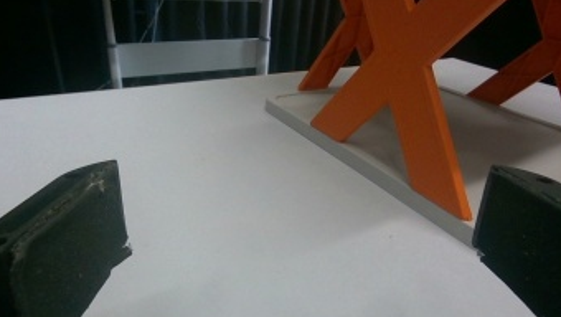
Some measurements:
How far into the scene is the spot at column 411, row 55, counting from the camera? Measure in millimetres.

212 millimetres

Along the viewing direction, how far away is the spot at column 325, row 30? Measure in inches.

101.2 inches

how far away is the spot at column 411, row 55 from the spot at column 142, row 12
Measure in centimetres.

206.5 centimetres

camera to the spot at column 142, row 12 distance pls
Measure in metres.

1.947 metres

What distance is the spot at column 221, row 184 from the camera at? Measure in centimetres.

23.7 centimetres

